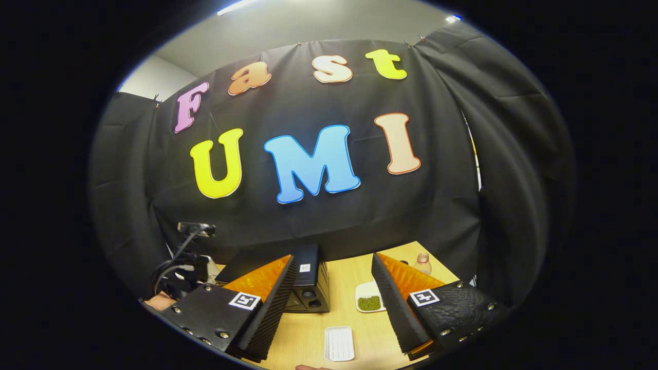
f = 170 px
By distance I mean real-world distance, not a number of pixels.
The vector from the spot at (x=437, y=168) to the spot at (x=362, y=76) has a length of 23.3 inches.
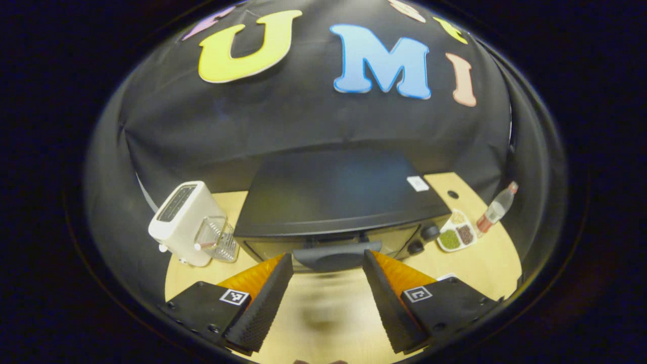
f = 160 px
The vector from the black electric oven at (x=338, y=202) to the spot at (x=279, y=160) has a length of 6.7 inches.
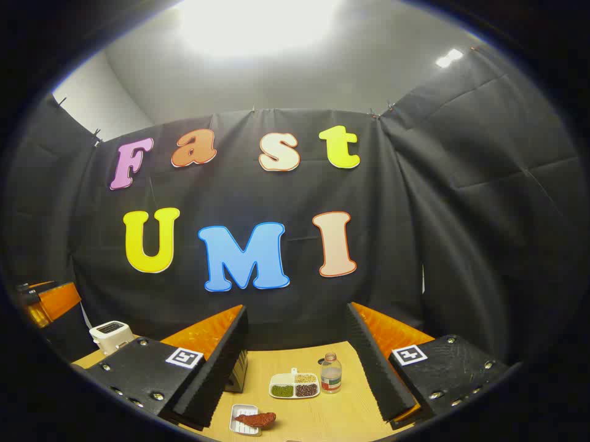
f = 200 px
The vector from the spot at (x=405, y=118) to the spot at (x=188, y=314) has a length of 57.5 inches.
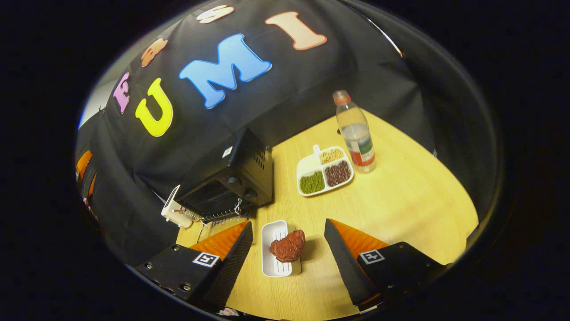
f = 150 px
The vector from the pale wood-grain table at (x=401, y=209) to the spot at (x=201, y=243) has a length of 12.6 inches.
